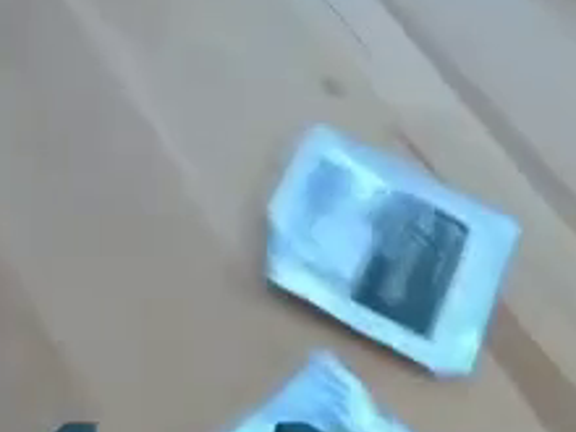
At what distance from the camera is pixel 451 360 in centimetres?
19.8

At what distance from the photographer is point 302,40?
250mm

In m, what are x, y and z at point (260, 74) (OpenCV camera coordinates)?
(-0.009, -0.038, 0.237)

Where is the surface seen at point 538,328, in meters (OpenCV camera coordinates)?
(0.057, 0.027, 0.212)

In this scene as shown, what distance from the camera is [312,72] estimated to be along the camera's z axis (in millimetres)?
243

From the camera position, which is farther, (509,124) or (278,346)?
(509,124)

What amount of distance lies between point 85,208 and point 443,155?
3.84 inches

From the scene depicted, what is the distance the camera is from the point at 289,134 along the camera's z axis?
22.6cm

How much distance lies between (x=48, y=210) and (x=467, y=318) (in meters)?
0.100

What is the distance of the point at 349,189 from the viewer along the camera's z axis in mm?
220

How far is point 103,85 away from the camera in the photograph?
21.8cm

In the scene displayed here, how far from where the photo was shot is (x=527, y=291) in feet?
0.713

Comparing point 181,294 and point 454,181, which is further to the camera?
point 454,181

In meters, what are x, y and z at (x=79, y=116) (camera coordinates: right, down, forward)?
(-0.052, -0.025, 0.210)

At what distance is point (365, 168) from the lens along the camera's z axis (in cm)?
22.6

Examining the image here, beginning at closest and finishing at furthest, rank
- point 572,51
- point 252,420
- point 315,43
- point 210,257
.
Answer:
point 252,420 < point 210,257 < point 315,43 < point 572,51

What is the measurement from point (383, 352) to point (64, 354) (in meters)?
0.071

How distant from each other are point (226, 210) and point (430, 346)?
56mm

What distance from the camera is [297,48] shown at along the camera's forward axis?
0.248 meters

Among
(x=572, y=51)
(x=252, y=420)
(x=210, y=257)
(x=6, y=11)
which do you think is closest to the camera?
(x=252, y=420)

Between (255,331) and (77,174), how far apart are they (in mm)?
57

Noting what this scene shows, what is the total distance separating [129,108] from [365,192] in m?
0.063

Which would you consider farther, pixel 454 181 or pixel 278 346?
pixel 454 181
